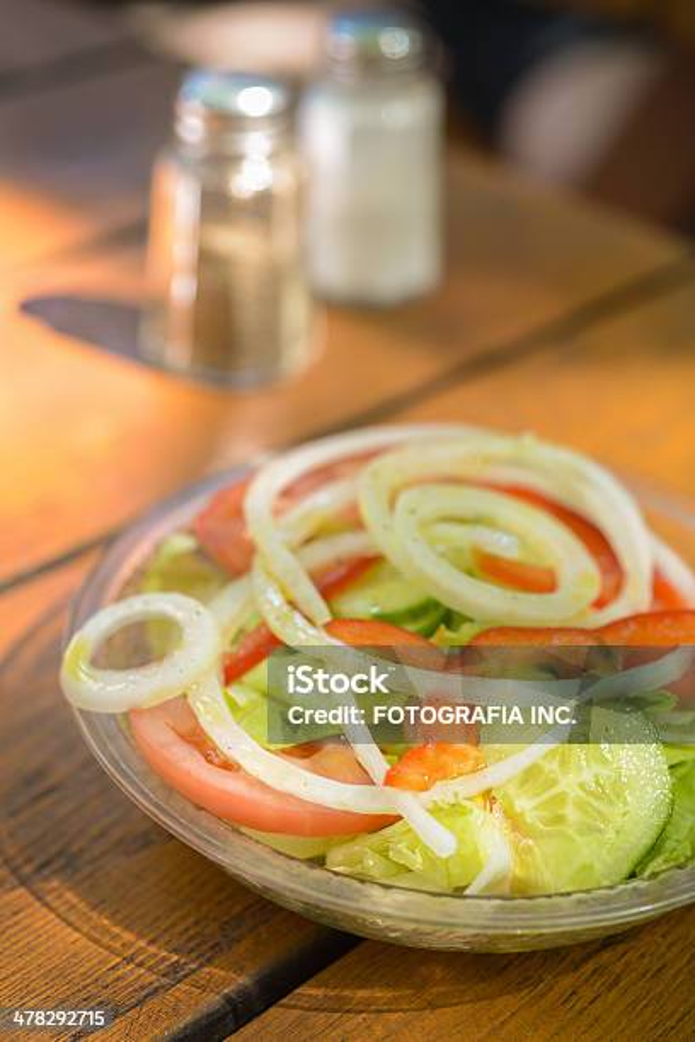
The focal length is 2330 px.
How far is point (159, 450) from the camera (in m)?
0.707
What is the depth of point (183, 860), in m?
0.531
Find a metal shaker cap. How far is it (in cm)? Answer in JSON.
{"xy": [229, 106], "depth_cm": 74.3}
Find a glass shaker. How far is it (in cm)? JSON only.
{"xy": [227, 235], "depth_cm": 76.3}
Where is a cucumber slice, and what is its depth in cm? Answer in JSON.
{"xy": [588, 807], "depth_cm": 49.7}
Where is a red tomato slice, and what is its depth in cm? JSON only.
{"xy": [239, 787], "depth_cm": 49.9}
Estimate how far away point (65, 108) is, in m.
0.966
